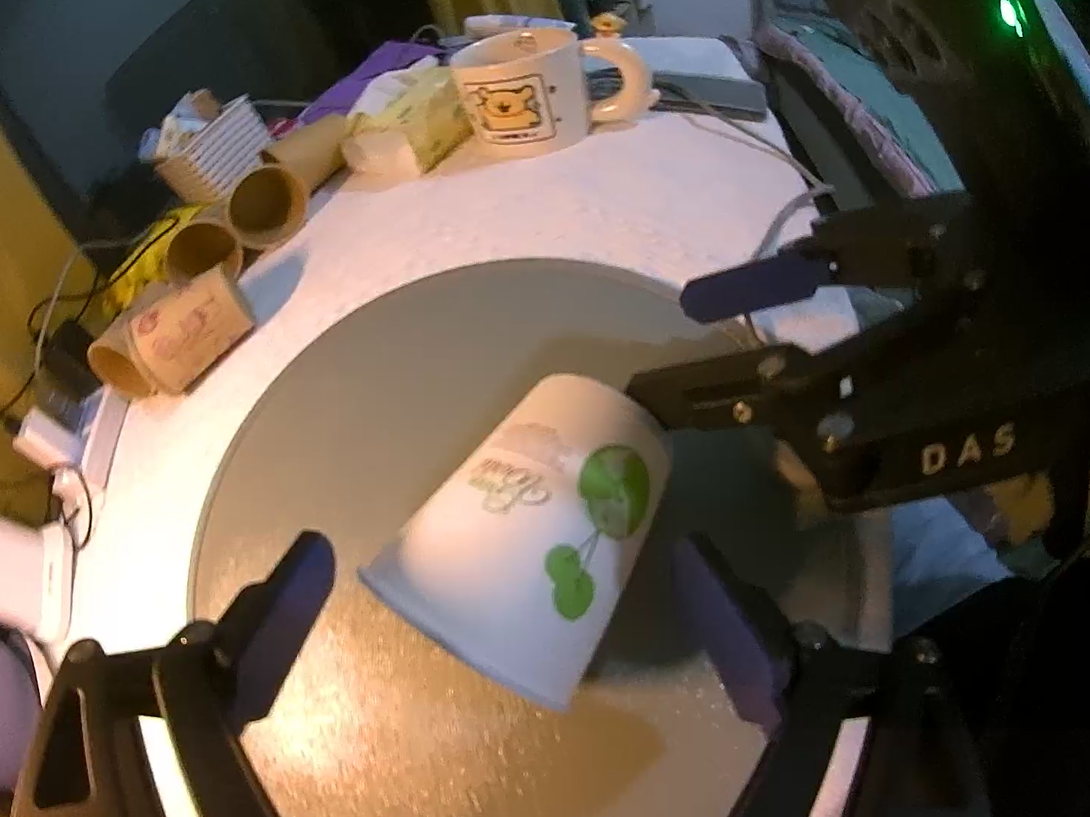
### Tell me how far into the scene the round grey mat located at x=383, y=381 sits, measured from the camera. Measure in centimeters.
Approximately 22.6cm.

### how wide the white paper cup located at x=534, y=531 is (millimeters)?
Approximately 54mm.

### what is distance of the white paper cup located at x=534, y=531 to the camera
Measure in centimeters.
Approximately 10.3cm.

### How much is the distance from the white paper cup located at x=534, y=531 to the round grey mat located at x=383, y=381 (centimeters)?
Approximately 14.6cm.

